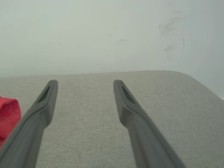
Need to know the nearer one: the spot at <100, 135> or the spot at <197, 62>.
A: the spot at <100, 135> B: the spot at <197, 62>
A

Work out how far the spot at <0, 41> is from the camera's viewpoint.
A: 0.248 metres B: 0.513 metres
B

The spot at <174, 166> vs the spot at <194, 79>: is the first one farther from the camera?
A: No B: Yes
A

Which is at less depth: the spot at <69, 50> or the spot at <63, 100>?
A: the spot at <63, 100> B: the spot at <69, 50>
A

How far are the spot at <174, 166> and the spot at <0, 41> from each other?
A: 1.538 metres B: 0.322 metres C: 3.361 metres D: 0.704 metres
D

